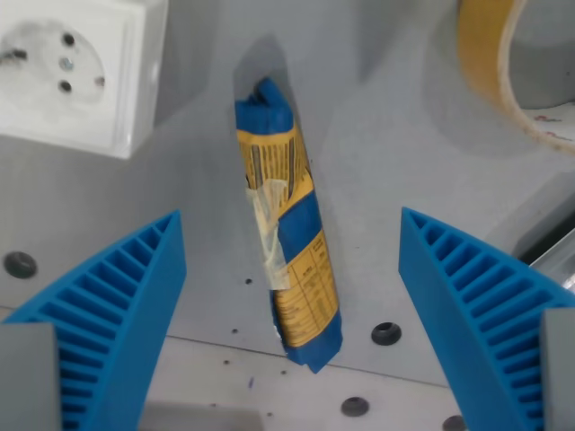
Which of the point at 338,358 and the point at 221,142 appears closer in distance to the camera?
the point at 221,142

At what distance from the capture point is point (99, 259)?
0.12 m

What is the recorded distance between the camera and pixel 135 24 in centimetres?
19.8

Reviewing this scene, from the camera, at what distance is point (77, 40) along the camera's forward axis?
0.693 feet

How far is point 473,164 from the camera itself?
277 millimetres

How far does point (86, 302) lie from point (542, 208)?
0.25m

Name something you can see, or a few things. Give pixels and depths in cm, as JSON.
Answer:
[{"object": "white wall socket", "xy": [72, 67], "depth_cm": 21.7}, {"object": "grey table", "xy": [377, 162], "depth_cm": 27.4}, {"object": "blue bag", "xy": [284, 226], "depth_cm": 25.7}]

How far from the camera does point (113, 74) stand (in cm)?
20.4

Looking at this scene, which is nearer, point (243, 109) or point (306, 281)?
point (243, 109)

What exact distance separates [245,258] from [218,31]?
11.8cm

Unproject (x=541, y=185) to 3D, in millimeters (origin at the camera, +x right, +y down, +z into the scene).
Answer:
(130, -19, 283)

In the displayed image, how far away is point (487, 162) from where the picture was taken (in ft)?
0.91

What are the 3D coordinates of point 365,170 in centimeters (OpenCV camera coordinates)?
(3.8, -2.6, 27.6)

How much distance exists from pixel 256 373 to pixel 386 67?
0.20 metres

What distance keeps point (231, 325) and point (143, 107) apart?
143 millimetres

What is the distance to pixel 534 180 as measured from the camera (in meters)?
0.28

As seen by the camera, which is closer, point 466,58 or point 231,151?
point 466,58

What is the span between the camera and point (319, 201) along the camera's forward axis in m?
0.28
